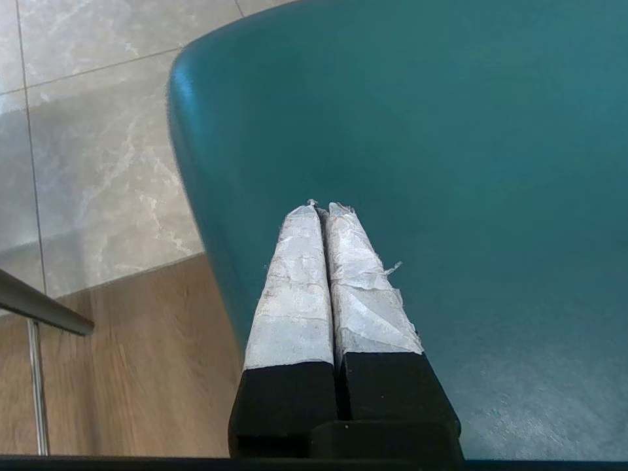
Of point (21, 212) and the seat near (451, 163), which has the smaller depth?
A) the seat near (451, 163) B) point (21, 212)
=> A
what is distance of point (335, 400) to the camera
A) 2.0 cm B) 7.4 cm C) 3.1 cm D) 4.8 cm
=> B
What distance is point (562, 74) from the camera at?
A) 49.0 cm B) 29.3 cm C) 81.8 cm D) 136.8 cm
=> B
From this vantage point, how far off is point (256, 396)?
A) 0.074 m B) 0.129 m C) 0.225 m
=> A
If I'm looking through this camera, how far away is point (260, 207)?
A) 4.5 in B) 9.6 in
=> B
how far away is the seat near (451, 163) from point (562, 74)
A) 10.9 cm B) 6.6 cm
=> A
